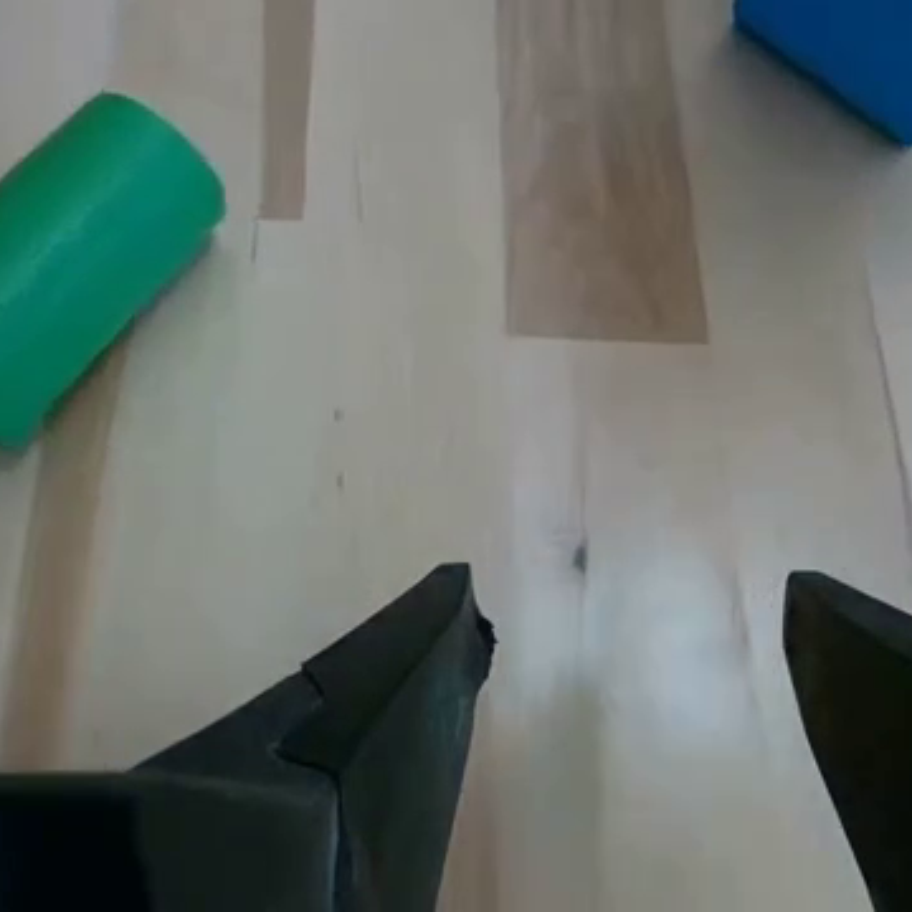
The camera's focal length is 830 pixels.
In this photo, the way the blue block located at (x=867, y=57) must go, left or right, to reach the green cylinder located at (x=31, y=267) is left.
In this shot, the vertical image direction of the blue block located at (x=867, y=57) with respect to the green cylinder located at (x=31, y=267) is up.
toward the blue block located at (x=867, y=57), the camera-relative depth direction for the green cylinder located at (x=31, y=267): farther
